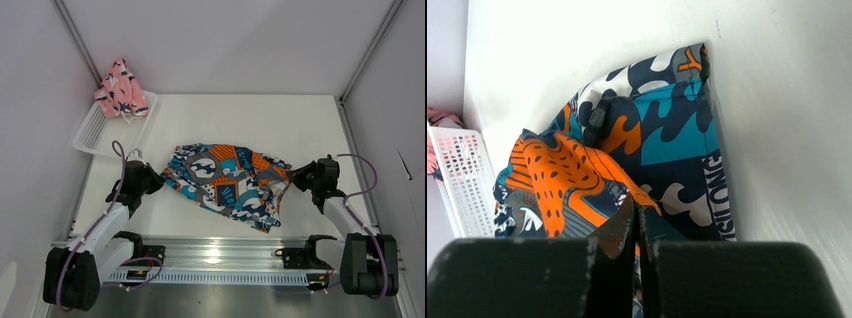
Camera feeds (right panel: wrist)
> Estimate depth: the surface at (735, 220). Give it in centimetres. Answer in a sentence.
In this image, the depth of the surface at (735, 220) is roughly 18.9 cm.
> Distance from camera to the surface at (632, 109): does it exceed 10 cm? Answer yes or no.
yes
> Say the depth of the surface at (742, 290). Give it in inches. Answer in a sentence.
The z-distance from the camera to the surface at (742, 290) is 1.6 in.
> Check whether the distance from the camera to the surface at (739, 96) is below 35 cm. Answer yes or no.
yes
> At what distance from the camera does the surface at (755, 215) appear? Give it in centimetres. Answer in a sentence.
From where the picture was taken, the surface at (755, 215) is about 18.1 cm away.
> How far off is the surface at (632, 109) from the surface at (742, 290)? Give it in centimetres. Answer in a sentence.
In the real scene, the surface at (742, 290) and the surface at (632, 109) are separated by 20.6 cm, point to point.
